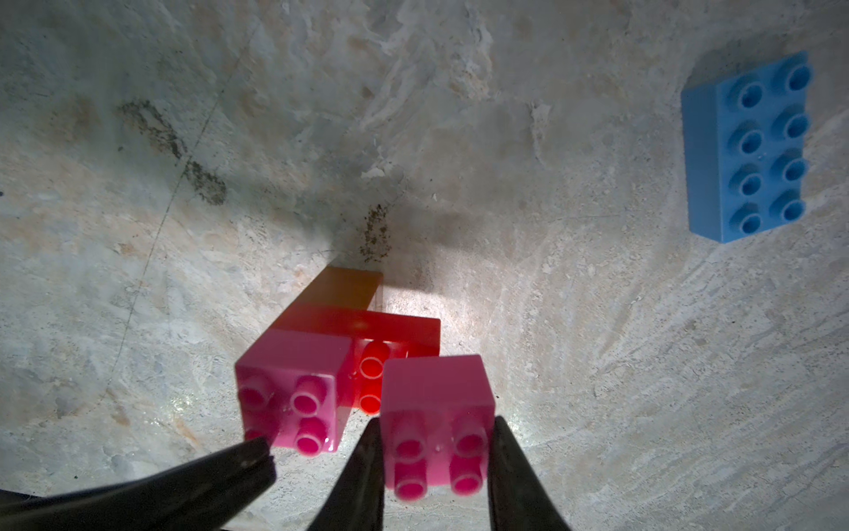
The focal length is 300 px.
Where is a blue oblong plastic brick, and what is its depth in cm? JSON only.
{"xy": [747, 120], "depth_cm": 11.5}
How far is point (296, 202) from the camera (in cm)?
14.9
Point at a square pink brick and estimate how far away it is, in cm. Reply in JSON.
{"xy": [437, 408], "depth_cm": 8.0}
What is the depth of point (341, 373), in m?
0.095
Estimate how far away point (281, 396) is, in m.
0.093
